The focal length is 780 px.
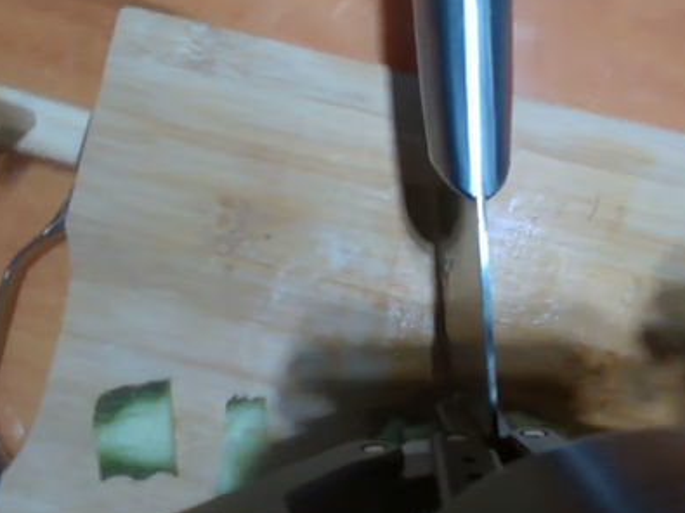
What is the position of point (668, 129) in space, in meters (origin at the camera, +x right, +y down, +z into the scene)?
(0.110, -0.043, 0.267)

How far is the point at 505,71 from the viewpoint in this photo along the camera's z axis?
0.180 m

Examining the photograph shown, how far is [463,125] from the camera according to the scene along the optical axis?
178 millimetres

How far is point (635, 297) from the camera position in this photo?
25.0cm

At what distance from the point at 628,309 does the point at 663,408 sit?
0.107ft

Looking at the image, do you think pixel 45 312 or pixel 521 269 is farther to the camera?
pixel 45 312

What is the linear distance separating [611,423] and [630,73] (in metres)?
0.117

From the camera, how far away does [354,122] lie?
25.6cm

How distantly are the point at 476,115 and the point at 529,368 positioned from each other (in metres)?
0.105

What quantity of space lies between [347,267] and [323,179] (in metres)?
0.030

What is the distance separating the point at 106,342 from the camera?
260 millimetres

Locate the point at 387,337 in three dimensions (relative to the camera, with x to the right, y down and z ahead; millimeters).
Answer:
(15, 26, 254)

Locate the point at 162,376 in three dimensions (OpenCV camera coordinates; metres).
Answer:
(-0.059, 0.040, 0.258)

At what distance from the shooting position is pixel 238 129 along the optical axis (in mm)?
258

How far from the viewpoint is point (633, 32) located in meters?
0.268

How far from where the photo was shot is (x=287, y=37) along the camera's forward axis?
0.901 ft

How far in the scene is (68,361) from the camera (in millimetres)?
261

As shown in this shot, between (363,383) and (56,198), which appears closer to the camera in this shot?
(363,383)

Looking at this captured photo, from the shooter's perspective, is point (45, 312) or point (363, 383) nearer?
point (363, 383)

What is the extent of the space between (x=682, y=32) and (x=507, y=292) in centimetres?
10.9

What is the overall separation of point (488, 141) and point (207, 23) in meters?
0.140
